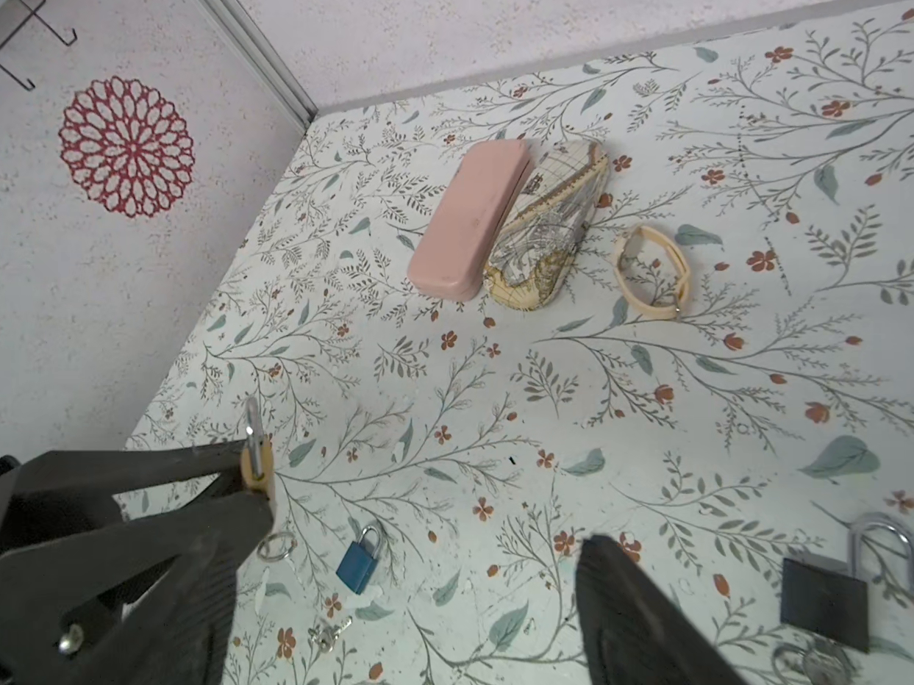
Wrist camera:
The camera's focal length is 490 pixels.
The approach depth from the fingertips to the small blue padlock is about 176 mm.
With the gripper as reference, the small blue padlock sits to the left.
